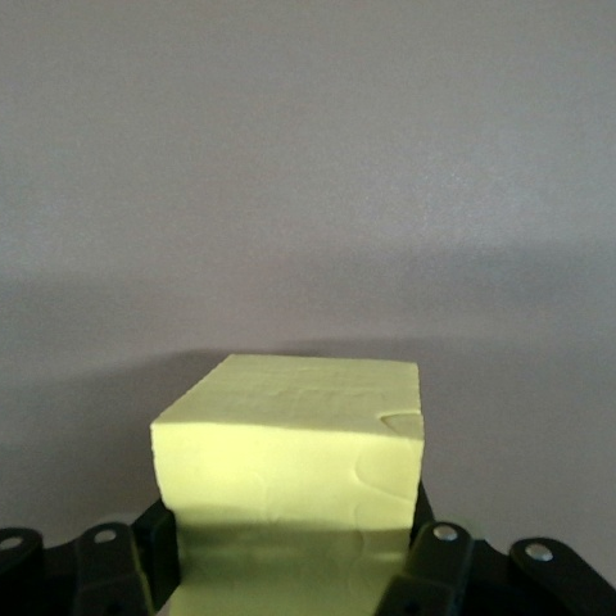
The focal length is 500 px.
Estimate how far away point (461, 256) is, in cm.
23.2
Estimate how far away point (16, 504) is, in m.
0.20
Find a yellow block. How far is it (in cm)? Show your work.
Location: (288, 456)
Endpoints: (159, 485), (416, 485)
Span in pixels = 416 − 159 = 257 px
Real span ≈ 6.0 cm
Depth = focal length × real span / span in pixels = 500 × 6.0 / 257 = 11.7 cm
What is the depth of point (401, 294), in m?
0.23
